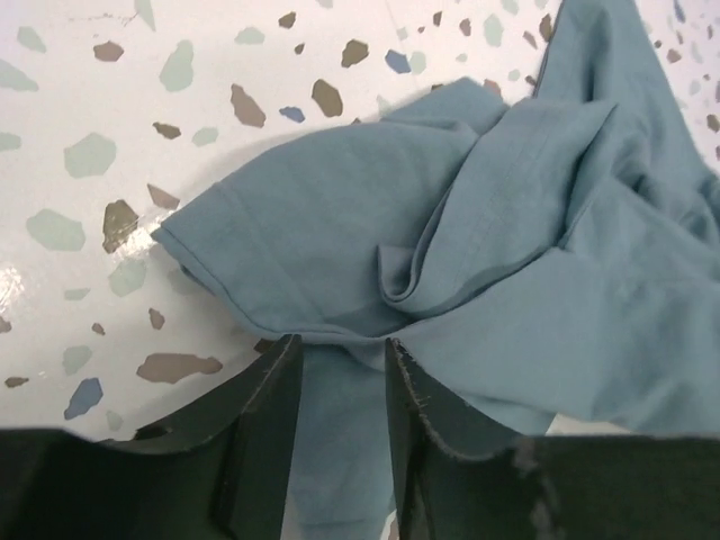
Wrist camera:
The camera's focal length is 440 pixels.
Measured from the camera, the closer of the spot at (237, 429) and the spot at (272, 369) is the spot at (237, 429).
The spot at (306, 504) appears at a camera distance of 17.6 cm.
In camera coordinates, the spot at (182, 56) has a depth of 18.3 cm.
Looking through the camera, the spot at (162, 344) is about 17.2 cm away.
